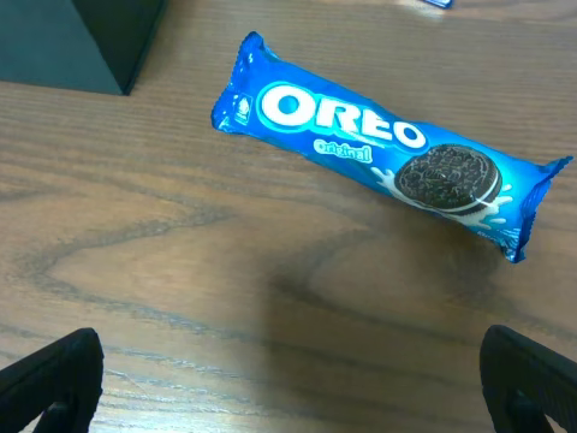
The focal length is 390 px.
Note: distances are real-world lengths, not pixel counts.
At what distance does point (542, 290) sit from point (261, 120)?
175 mm

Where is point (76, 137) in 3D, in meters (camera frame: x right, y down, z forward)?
(-0.133, -0.049, 0.241)

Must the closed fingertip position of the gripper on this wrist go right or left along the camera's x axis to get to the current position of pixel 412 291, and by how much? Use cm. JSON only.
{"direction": "right", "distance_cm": 6.6}

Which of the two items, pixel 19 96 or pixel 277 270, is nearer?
pixel 277 270

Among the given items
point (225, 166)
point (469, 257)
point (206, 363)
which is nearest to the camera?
point (206, 363)

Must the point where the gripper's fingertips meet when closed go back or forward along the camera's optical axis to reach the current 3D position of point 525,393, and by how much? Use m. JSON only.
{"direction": "back", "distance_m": 0.020}

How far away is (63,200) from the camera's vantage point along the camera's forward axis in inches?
8.82

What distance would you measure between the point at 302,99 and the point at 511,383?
15.9 cm

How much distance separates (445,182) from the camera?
187 mm

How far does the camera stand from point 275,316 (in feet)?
0.65

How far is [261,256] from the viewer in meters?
0.21

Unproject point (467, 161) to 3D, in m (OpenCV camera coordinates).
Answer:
(0.085, -0.026, 0.186)

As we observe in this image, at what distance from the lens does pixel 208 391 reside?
18.6 cm

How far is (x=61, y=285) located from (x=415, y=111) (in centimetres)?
23.2

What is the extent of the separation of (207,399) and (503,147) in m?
0.22

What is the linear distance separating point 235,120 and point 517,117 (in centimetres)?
18.0

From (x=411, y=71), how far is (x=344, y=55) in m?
0.05

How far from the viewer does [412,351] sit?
0.19 metres

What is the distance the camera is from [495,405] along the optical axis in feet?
0.28

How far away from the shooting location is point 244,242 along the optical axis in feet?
0.70

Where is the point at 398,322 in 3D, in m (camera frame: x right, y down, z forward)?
(0.056, 0.054, 0.199)

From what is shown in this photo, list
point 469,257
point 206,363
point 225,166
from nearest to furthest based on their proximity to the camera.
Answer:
point 206,363
point 469,257
point 225,166

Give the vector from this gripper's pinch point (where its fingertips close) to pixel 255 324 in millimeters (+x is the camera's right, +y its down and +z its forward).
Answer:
(-16, 20, 103)

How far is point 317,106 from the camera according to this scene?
0.657 ft

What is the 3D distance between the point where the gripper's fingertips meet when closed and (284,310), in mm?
107
